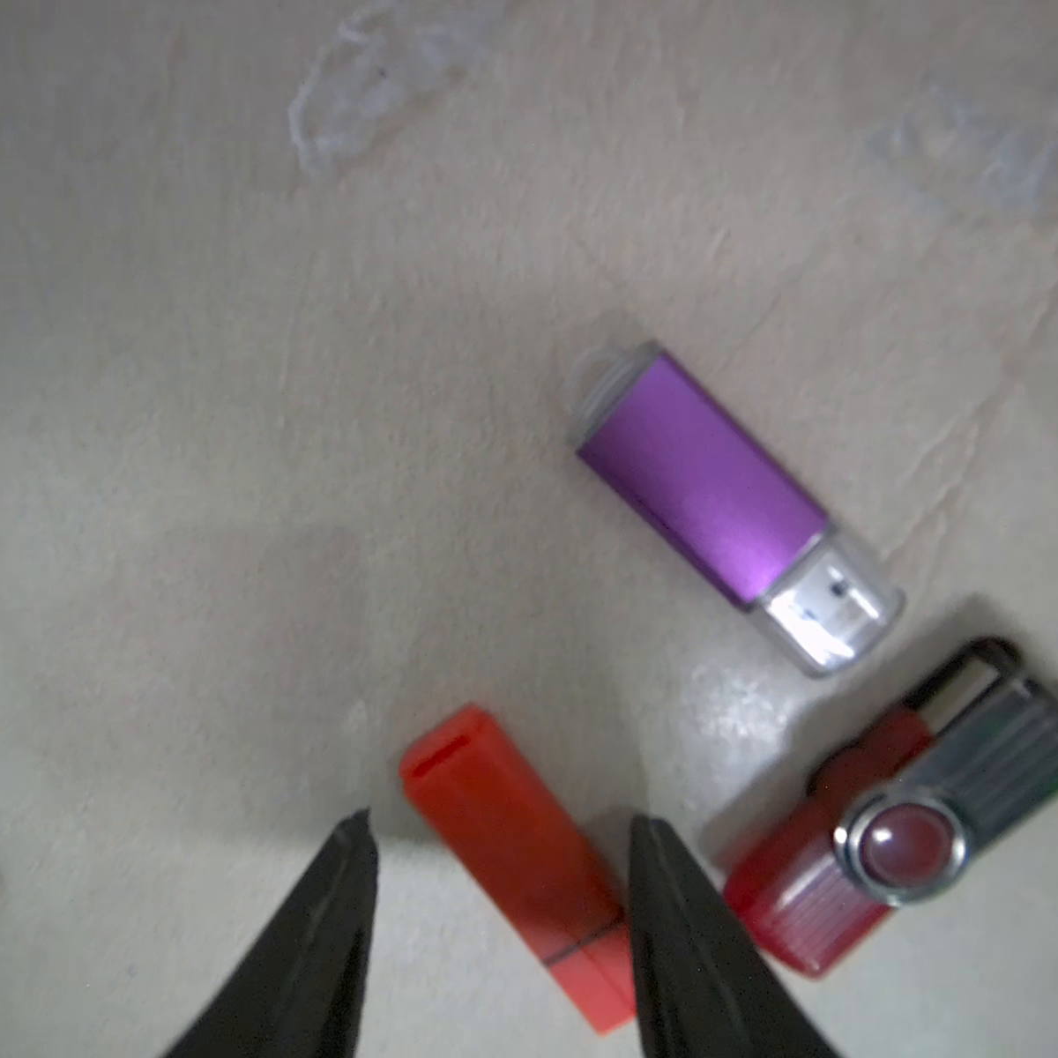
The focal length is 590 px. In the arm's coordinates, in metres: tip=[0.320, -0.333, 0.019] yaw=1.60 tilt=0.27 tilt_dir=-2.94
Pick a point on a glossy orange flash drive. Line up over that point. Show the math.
Glossy orange flash drive: at (513, 860)
Where the gripper would land: (511, 849)
Offset right in the image: about 0.000 m
Offset up in the image: about 0.003 m
Image right, in the arm's axes = (cos(yaw), sin(yaw)) = (cos(1.60), sin(1.60)) = (-0.029, 1.000)
Image up, in the arm's axes = (-sin(yaw), cos(yaw)) = (-1.000, -0.029)
Move = offset right * image right + offset up * image up = 0.000 * (-0.029, 1.000) + 0.003 * (-1.000, -0.029) = (-0.003, 0.000) m
Goal = tip + move = (0.320, -0.333) + (-0.003, 0.000) = (0.317, -0.333) m
Distance to move = sqrt((-0.003)^2 + 0.000^2) = 0.003 m
Lined up to begin with (within 0.02 m)? 0.003 < 0.02, so yes
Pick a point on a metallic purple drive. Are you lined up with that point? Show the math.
Metallic purple drive: at (704, 477)
Where the gripper would land: (511, 849)
Offset right in the image: about 0.026 m
Offset up in the image: about 0.057 m
Image right, in the arm's axes = (cos(yaw), sin(yaw)) = (cos(1.60), sin(1.60)) = (-0.029, 1.000)
Image up, in the arm's axes = (-sin(yaw), cos(yaw)) = (-1.000, -0.029)
Move = offset right * image right + offset up * image up = 0.026 * (-0.029, 1.000) + 0.057 * (-1.000, -0.029) = (-0.058, 0.024) m
Goal = tip + move = (0.320, -0.333) + (-0.058, 0.024) = (0.262, -0.309) m
Distance to move = sqrt((-0.058)^2 + 0.024^2) = 0.063 m
Lined up (within 0.02 m)? 0.063 >= 0.02, so no
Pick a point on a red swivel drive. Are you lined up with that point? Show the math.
Red swivel drive: at (972, 778)
Where the gripper would land: (511, 849)
Offset right in the image: about 0.061 m
Offset up in the image: about 0.021 m
Image right, in the arm's axes = (cos(yaw), sin(yaw)) = (cos(1.60), sin(1.60)) = (-0.029, 1.000)
Image up, in the arm's axes = (-sin(yaw), cos(yaw)) = (-1.000, -0.029)
Move = offset right * image right + offset up * image up = 0.061 * (-0.029, 1.000) + 0.021 * (-1.000, -0.029) = (-0.023, 0.060) m
Goal = tip + move = (0.320, -0.333) + (-0.023, 0.060) = (0.297, -0.273) m
Distance to move = sqrt((-0.023)^2 + 0.060^2) = 0.064 m
Lined up (within 0.02 m)? 0.064 >= 0.02, so no
